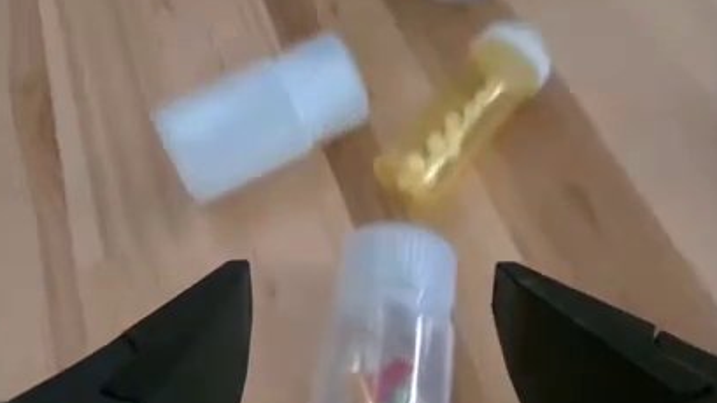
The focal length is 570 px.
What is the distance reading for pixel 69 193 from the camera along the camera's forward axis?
0.19m

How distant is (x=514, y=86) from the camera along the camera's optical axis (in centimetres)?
18.8

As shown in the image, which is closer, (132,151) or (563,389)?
(563,389)

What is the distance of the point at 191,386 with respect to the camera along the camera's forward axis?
0.231 ft

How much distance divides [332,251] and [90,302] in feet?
0.25

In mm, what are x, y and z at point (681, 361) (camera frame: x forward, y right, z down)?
(68, 37, 19)

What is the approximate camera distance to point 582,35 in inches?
8.28

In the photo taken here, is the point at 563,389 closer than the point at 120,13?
Yes

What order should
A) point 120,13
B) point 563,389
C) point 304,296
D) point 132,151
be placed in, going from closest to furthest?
point 563,389 < point 304,296 < point 132,151 < point 120,13

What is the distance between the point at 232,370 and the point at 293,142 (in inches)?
3.94

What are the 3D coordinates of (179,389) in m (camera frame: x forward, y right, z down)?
(0.066, -0.021, 0.022)

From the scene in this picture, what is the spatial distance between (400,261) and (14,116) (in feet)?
0.51

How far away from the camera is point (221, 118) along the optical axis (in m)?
0.17

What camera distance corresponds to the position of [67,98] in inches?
8.03

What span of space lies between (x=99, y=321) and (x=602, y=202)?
158mm

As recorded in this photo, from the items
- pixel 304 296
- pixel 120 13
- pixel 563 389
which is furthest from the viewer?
pixel 120 13

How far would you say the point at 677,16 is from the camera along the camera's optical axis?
21.3 cm

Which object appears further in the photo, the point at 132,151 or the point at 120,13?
the point at 120,13

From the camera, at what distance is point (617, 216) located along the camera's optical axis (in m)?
0.18

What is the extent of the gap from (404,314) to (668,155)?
11.1cm

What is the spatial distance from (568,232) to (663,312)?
0.03m

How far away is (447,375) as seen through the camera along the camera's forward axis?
0.15m

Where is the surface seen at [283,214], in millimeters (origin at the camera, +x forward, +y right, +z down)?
(182, -24, 4)
